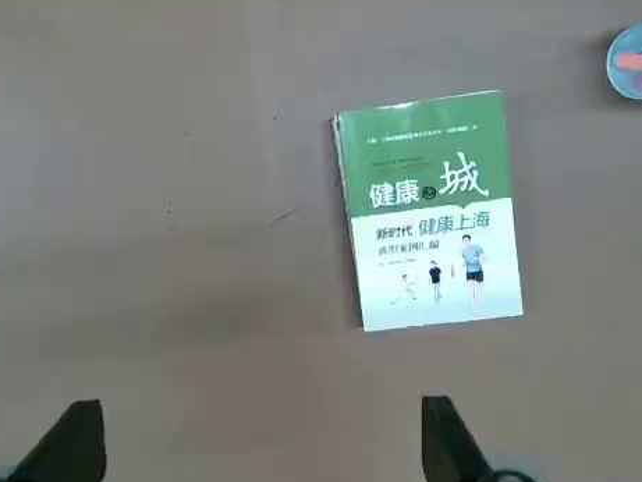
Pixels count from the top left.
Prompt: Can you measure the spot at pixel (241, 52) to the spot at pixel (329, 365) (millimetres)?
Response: 376 mm

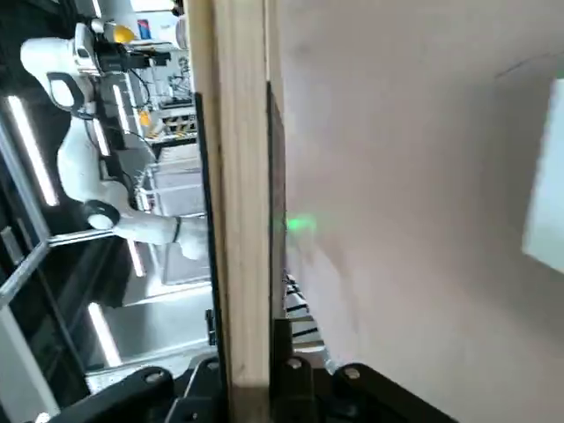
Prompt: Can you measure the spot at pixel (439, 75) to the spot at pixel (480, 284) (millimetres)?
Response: 233 mm

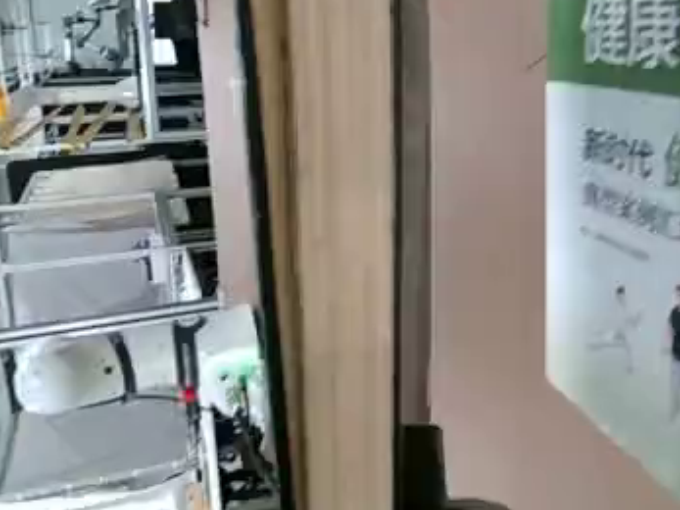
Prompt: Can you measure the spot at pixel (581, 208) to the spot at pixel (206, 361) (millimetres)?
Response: 1149 mm

